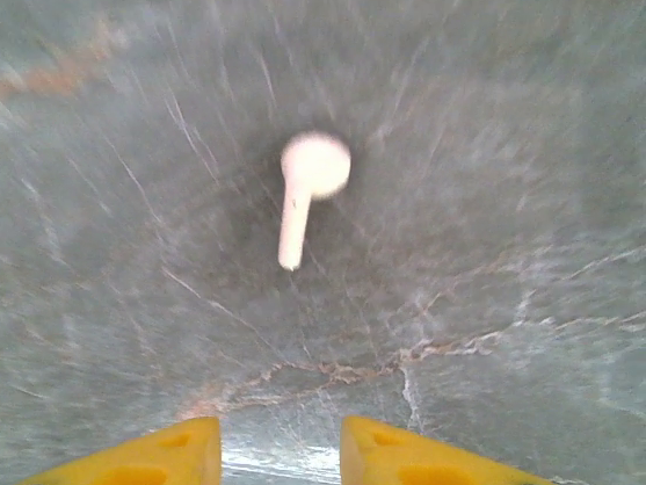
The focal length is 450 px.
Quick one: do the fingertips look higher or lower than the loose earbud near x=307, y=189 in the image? The fingertips are lower in the image.
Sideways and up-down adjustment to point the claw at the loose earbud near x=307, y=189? Move 6 millimetres to the right and 41 millimetres up.
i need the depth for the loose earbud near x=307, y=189 Roughly 109 millimetres.
